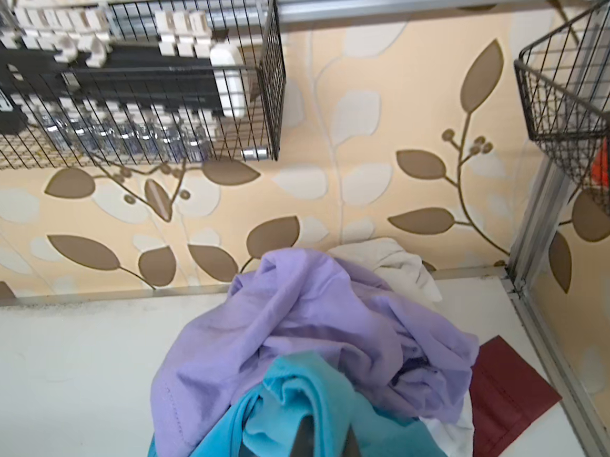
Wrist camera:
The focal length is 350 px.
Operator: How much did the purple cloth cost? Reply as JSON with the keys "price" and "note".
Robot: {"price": null, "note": "The photo can't show what the purple cloth cost."}
Operator: Tell me if the lilac garment at column 299, row 320 is farther away than the surface at column 485, row 355. Reply YES or NO.
Robot: NO
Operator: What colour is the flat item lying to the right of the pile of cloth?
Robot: Dark red.
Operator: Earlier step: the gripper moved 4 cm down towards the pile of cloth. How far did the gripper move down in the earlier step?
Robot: 4 cm.
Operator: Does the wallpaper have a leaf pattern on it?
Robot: Yes, it does.
